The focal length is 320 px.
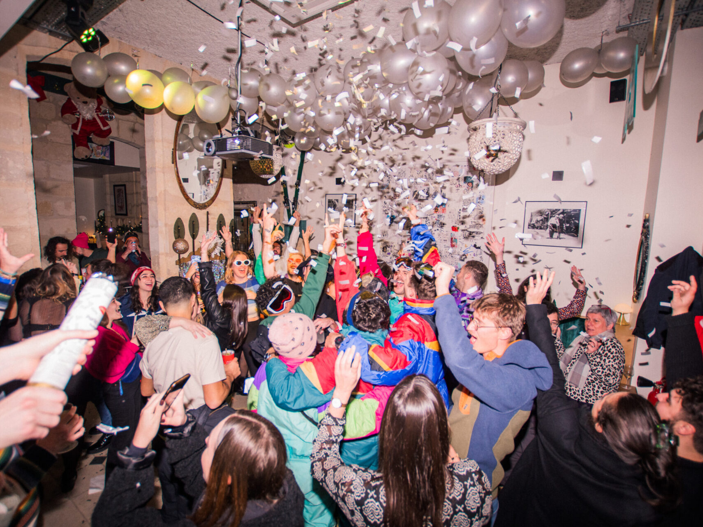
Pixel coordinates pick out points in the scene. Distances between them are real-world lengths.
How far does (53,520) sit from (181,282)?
5.33ft

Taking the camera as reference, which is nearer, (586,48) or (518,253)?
(586,48)

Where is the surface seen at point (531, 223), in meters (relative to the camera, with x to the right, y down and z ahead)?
(2.23, -0.50, 4.06)

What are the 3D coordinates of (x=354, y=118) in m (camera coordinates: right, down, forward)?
(0.03, -1.76, 3.91)

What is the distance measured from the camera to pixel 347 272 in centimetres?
263

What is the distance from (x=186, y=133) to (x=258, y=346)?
348 cm

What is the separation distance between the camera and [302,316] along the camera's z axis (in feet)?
5.13

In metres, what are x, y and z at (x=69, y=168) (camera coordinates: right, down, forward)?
(-4.95, -1.67, 5.56)

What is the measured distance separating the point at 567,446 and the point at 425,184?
4003 millimetres

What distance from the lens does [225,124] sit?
4483mm

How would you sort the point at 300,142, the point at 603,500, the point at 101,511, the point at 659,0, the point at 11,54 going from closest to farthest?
the point at 101,511 → the point at 603,500 → the point at 659,0 → the point at 11,54 → the point at 300,142

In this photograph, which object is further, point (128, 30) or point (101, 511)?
point (128, 30)

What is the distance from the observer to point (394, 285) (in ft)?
8.96

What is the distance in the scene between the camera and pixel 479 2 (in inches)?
80.9

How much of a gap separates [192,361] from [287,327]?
23.5 inches

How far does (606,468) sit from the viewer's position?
1.06 meters

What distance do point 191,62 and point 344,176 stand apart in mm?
2592

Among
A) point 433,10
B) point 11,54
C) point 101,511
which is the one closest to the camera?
point 101,511

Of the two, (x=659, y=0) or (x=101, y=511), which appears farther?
(x=659, y=0)

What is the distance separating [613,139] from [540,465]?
3814 millimetres

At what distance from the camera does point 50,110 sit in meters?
5.25

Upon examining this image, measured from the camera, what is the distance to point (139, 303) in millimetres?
2579

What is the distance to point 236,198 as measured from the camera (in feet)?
23.5
